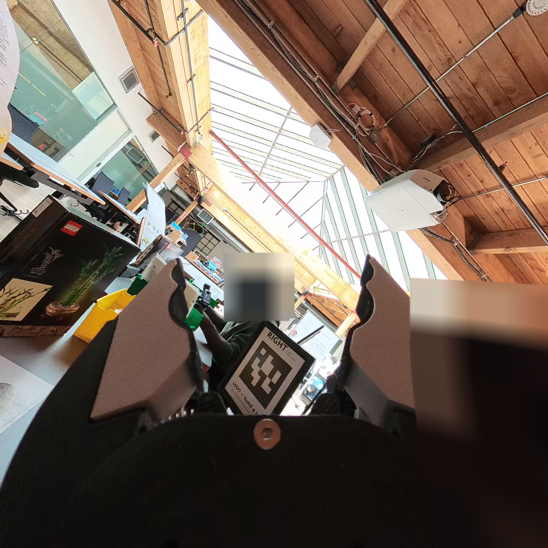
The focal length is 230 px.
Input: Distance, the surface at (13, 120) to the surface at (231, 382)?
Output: My estimate is 3.66 m.
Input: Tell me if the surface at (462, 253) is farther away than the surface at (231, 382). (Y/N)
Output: Y.
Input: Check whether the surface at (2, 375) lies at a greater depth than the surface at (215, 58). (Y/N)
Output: N.
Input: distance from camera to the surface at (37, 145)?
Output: I'd estimate 4.46 m.
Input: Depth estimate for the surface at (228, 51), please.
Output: 4.35 m or so.
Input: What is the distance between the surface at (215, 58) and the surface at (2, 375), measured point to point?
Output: They're about 6.07 m apart.
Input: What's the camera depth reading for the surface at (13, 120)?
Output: The camera is 2.43 m from the surface at (13, 120).
